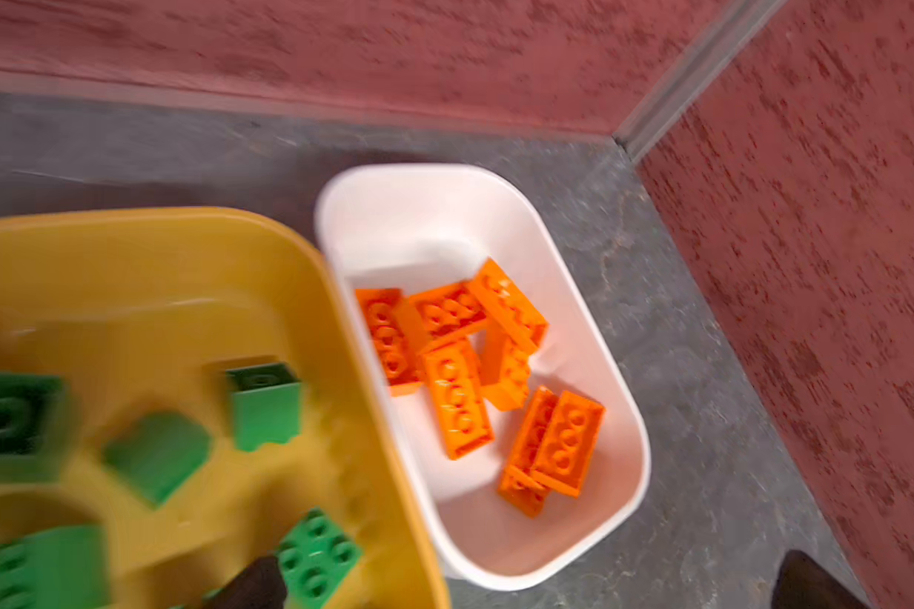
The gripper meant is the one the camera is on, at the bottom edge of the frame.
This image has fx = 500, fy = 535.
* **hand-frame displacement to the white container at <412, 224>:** 82 millimetres left, 34 millimetres down and 295 millimetres forward.
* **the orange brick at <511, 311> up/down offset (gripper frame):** 77 millimetres down.
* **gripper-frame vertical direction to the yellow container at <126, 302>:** Down.
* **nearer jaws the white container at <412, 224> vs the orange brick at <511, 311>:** The orange brick.
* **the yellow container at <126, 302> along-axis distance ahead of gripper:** 171 millimetres.
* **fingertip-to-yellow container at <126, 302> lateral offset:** 205 millimetres left.
